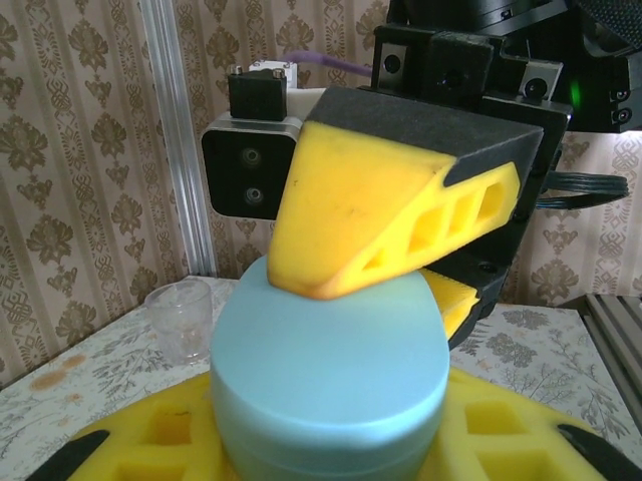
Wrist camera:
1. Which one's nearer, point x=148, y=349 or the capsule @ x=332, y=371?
The capsule @ x=332, y=371.
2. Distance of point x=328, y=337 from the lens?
6.5 cm.
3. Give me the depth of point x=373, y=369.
6.0 cm.
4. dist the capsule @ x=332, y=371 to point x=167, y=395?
3.6 cm.
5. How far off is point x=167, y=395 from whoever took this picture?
7.4 cm.
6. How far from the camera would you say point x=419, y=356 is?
6.4 cm.
